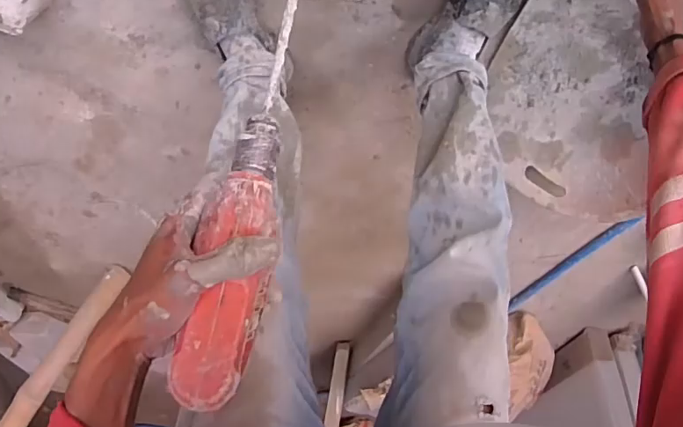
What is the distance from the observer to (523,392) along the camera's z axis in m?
1.305

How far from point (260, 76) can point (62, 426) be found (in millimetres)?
555

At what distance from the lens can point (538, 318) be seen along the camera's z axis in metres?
1.487

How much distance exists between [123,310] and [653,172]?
40.9cm

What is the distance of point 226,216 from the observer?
356mm

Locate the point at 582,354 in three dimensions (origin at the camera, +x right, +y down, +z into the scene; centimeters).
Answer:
(75.2, 42.4, 149.4)

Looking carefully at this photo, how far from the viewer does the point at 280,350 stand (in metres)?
0.547

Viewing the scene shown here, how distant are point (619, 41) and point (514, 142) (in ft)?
0.906

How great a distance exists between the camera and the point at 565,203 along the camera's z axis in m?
0.940

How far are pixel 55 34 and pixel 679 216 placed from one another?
0.932 m

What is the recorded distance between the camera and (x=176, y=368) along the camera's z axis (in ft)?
1.083

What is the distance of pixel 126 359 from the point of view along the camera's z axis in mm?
328

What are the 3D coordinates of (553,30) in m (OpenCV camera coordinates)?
(0.354, -0.280, 0.787)

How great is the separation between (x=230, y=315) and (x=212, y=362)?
33mm

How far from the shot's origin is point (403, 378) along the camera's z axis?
55.3 centimetres

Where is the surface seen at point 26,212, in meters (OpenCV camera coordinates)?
(-0.802, 0.004, 1.217)

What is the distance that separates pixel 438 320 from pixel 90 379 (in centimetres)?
35.7

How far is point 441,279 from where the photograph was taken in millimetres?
570
